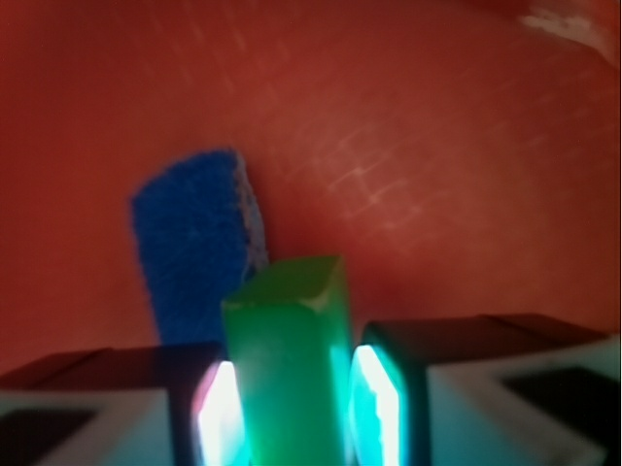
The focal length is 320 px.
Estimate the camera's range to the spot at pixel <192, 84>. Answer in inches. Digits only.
3.9
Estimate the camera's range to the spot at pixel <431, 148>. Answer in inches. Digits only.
3.9
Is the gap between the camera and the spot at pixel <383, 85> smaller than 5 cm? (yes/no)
no
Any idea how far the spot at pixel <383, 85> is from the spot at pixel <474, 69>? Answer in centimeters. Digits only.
2.9
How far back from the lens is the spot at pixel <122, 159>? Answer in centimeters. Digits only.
10.4
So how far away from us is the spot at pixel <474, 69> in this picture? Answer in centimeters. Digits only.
9.5
